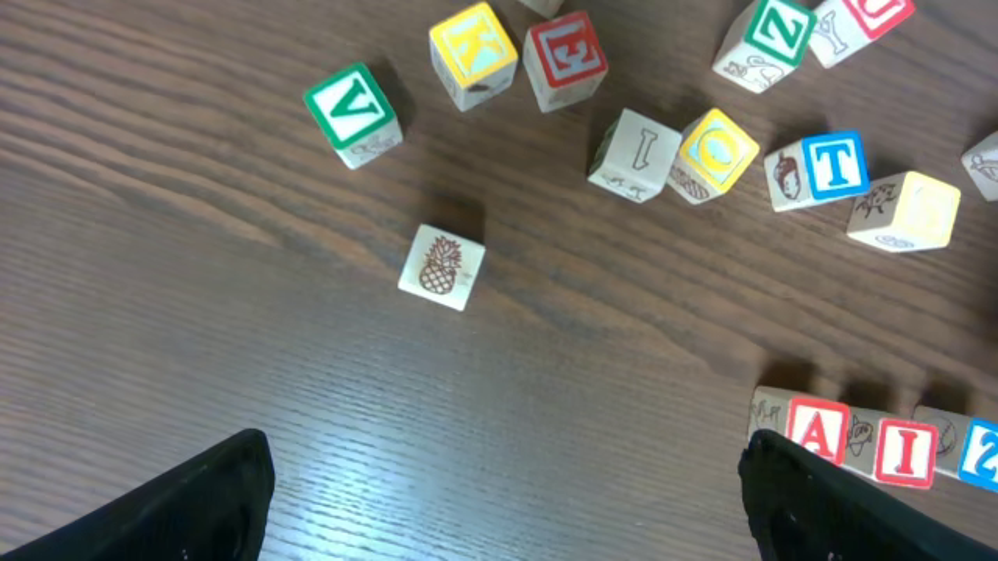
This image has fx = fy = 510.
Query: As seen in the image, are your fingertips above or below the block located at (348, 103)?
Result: Below
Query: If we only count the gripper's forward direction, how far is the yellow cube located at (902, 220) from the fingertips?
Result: 15.6 cm
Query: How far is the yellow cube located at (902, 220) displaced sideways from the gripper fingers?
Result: Right: 19.0 cm
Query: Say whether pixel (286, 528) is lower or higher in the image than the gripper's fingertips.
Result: Lower
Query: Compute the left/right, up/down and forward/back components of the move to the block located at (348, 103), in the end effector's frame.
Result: Left: 6.5 cm, then up: 4.5 cm, then forward: 15.6 cm
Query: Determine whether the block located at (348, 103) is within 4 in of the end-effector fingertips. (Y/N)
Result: N
